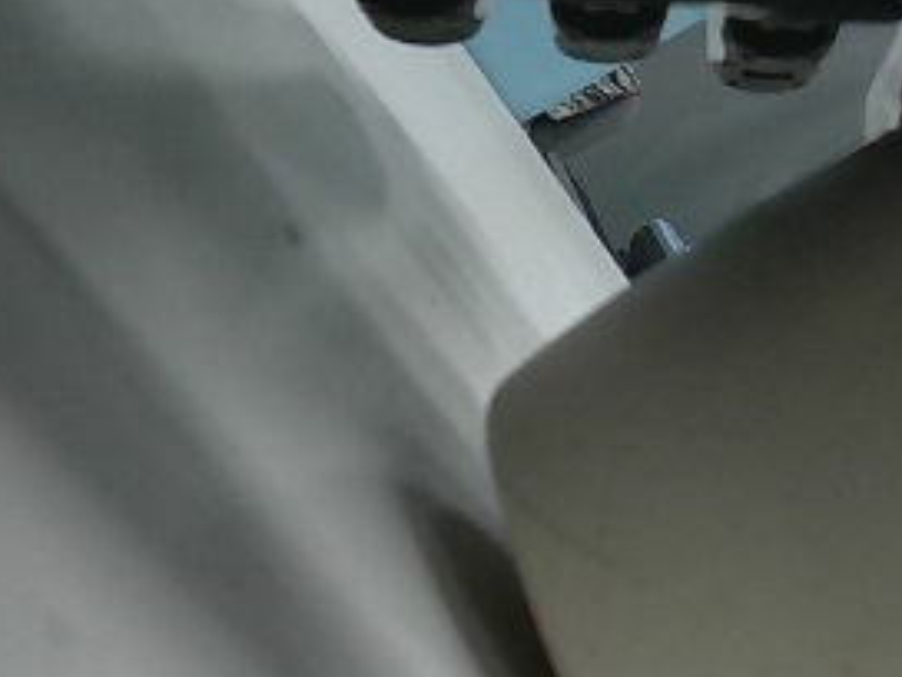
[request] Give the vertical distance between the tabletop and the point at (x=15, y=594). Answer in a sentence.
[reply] It's 0.0 cm up.
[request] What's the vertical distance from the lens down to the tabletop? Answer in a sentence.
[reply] It's 4.7 cm up.
